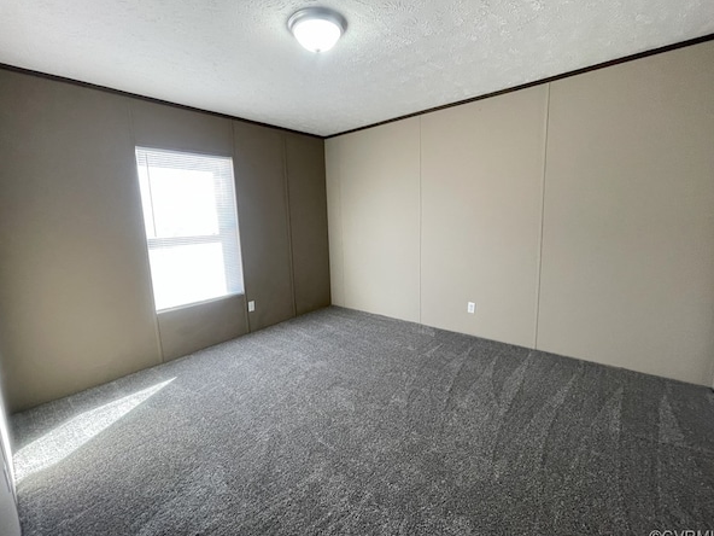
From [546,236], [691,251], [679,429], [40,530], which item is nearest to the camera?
[40,530]

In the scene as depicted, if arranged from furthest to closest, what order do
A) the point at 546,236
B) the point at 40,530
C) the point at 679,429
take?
the point at 546,236 > the point at 679,429 > the point at 40,530

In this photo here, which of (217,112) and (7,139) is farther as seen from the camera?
(217,112)

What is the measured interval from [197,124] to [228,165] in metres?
0.50

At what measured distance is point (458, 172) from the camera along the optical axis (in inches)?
138

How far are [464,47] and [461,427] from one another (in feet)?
8.38

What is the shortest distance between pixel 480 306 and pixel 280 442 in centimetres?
247

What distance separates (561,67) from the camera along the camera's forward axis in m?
2.63

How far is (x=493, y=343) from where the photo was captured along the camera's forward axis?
3445mm

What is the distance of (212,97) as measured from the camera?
2.91 meters

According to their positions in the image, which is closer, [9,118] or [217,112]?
[9,118]

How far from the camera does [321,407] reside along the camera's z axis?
2.39 m

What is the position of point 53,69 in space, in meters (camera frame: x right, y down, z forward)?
(-2.20, -1.44, 2.26)

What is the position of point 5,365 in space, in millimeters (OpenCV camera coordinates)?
(-2565, 705, 2279)

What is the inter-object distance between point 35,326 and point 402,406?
2.84 meters

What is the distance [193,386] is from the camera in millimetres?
2698

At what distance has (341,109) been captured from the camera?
3.39 metres

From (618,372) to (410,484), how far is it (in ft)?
7.24

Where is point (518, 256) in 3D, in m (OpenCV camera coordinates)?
(1.58, -0.12, 3.25)

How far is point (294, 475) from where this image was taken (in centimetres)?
178

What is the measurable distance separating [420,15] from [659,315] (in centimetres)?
284

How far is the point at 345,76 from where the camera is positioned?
258 cm

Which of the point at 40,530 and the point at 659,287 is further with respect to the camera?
the point at 659,287
